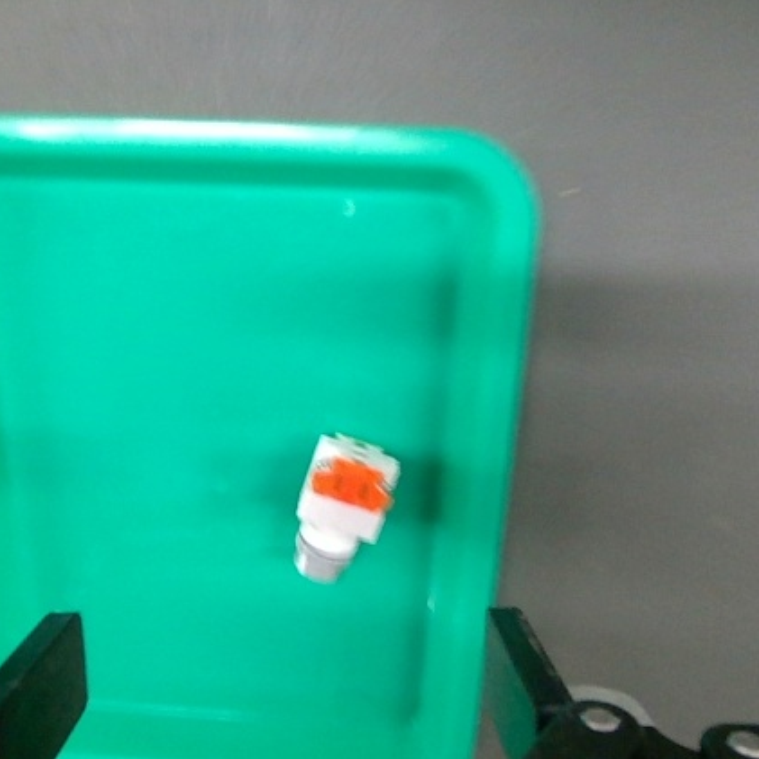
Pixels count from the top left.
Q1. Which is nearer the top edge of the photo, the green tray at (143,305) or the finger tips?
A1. the green tray at (143,305)

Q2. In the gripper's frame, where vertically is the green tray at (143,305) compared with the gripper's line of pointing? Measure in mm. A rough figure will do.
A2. up by 89

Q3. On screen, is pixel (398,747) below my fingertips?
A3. yes

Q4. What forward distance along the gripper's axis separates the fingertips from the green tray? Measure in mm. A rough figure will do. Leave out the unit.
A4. 167

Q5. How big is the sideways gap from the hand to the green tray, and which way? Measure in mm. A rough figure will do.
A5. left by 77

